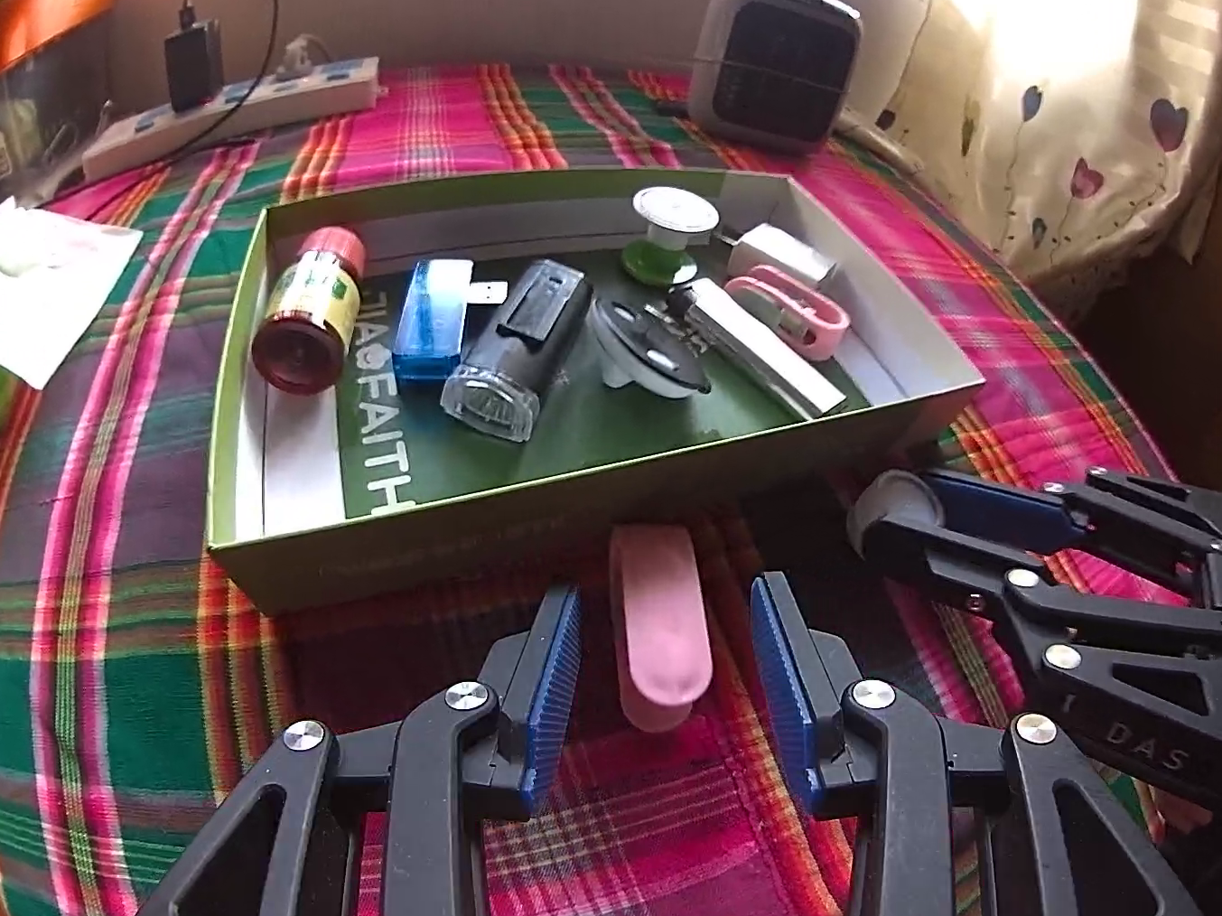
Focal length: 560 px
Would the power strip have a smaller row number than the pink clip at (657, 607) in an image array where row 0 is the top?
Answer:
Yes
If this photo were mirrored by mistake, on which side of the pink clip would the power strip appear, right or left?
Answer:
Right
If this photo were flipped vertically, which side of the power strip would the pink clip appear on, right or left?
Answer:
Right
In 'the power strip is ___ the camera than the pink clip', which phrase, closer to or farther from, would make the sentence right?
Answer:
Farther from
In a y-up frame laid over the photo, is the y component of the offset vector from the power strip toward the pink clip positive or negative?
Answer:
Negative
